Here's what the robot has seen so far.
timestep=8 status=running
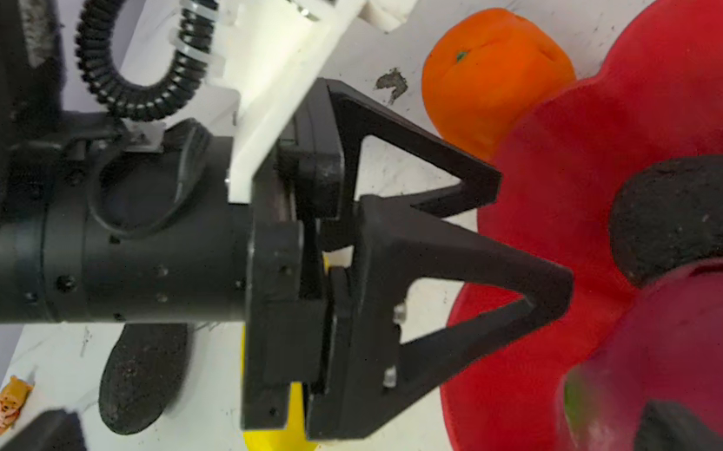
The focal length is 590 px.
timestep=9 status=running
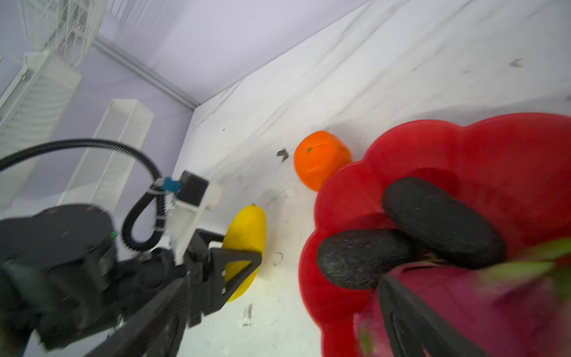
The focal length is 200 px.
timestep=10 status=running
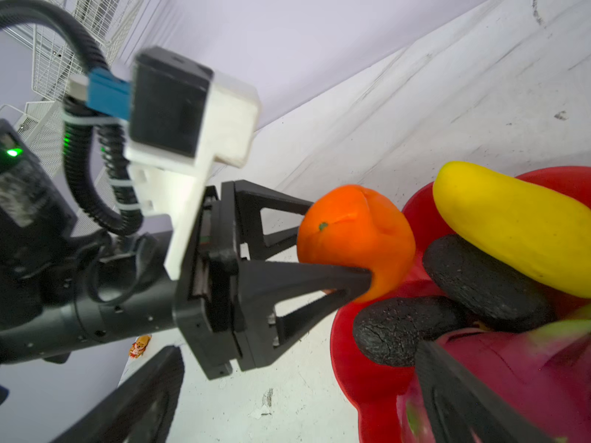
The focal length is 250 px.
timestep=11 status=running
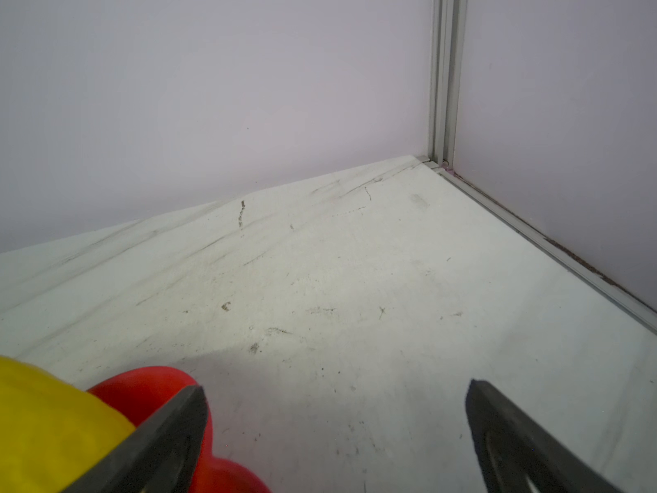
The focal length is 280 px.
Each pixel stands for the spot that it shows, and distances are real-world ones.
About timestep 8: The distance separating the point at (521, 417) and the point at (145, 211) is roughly 16.5 cm.
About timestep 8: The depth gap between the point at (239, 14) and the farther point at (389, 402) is 2.9 cm.
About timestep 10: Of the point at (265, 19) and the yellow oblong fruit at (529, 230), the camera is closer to the yellow oblong fruit at (529, 230).
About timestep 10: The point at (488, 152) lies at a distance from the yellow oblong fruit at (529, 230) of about 14.0 cm.
